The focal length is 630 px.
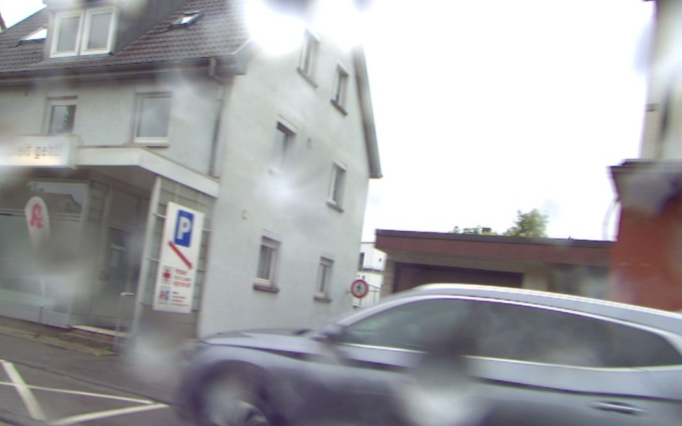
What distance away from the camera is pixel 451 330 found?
4383mm

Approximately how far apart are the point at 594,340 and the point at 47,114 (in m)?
15.1

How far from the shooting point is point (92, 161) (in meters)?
11.3

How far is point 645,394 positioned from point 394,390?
1.46 m

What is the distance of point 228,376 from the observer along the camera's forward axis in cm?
496

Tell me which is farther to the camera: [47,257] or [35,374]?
[47,257]

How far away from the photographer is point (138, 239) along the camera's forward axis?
43.7ft

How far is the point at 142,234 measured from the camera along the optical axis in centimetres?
1390

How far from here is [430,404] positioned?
4.18 metres

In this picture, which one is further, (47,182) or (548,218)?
(548,218)

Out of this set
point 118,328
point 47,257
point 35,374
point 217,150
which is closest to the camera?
point 35,374

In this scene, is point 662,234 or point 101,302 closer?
point 662,234

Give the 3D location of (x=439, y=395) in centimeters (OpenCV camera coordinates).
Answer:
(64, 115, 418)

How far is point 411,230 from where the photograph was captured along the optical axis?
1270 centimetres

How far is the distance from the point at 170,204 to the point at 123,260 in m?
2.43

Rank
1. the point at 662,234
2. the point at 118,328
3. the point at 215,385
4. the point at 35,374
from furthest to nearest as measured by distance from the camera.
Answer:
1. the point at 118,328
2. the point at 662,234
3. the point at 35,374
4. the point at 215,385

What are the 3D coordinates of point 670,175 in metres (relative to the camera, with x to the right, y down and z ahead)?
(3.63, -0.37, 7.80)

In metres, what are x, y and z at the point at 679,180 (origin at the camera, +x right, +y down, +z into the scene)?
(3.81, -0.32, 7.95)

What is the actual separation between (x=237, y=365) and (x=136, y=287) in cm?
956

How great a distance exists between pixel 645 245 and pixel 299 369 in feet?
17.7

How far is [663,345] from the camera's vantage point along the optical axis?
395 cm

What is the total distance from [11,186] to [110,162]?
4566 millimetres

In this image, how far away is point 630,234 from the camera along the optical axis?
8285mm
